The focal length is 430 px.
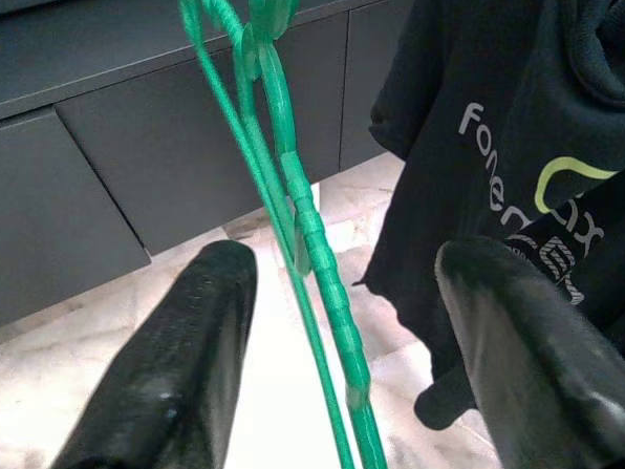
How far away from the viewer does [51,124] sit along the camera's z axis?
46.2cm

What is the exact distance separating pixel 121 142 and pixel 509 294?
21.11 inches

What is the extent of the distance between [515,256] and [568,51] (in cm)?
19.2

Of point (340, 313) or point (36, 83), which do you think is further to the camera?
point (36, 83)

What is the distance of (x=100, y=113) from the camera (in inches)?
18.93

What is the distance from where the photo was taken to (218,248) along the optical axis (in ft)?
0.297

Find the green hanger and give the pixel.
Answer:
(299, 222)

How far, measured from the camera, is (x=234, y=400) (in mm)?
77

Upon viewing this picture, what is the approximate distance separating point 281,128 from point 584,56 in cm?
18.6

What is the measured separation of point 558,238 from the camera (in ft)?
1.022

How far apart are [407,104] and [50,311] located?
0.874 meters

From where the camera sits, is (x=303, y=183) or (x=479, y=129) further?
(x=479, y=129)

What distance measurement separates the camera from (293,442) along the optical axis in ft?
2.541

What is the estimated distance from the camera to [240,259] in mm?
86

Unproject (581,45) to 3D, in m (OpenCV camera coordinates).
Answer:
(0.135, -0.095, 0.209)

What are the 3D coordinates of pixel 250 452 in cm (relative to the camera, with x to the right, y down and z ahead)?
(-11.1, 38.9, 76.5)

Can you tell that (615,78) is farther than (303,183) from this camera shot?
Yes

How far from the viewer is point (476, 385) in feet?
0.270
